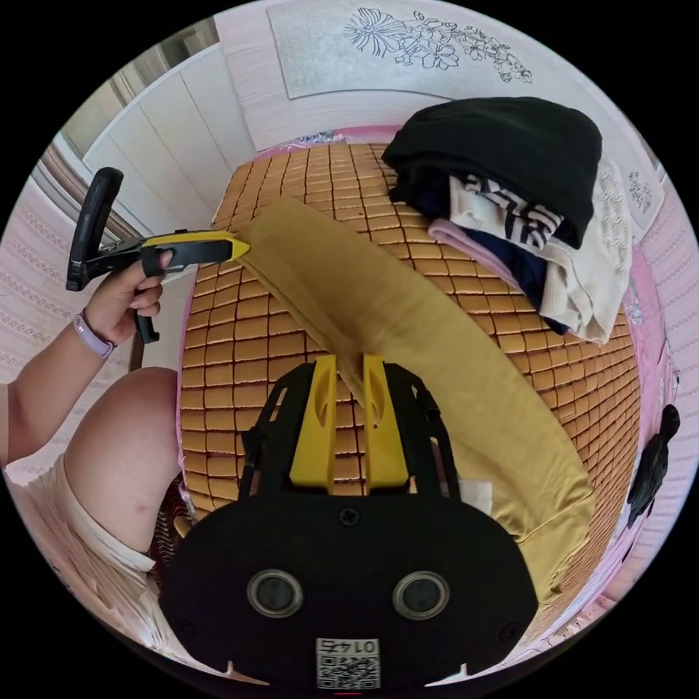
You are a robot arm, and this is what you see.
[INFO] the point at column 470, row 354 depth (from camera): 8.3 in
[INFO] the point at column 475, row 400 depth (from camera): 7.9 in
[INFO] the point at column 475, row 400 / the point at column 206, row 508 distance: 13.8 in
